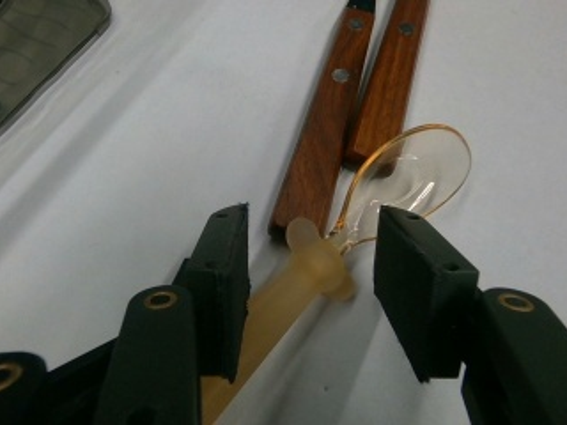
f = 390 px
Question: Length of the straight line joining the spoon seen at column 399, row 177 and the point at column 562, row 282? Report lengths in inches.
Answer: Approximately 2.3 inches

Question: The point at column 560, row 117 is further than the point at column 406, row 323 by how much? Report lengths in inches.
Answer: Approximately 2.5 inches

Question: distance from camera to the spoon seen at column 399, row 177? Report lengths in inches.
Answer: Approximately 5.0 inches

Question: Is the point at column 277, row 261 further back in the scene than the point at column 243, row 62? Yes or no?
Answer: No

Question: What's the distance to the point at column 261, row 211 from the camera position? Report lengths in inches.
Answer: Approximately 4.9 inches

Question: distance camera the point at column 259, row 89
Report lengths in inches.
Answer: Approximately 5.7 inches

